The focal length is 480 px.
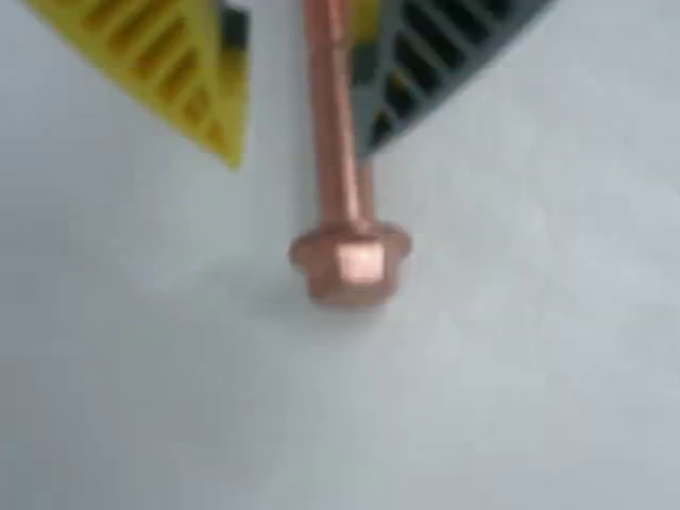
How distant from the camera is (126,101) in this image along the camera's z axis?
0.636 feet

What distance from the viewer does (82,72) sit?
19.2cm

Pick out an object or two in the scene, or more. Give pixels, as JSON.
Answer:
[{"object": "bolt", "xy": [342, 249]}]

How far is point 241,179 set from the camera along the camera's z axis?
7.73 inches
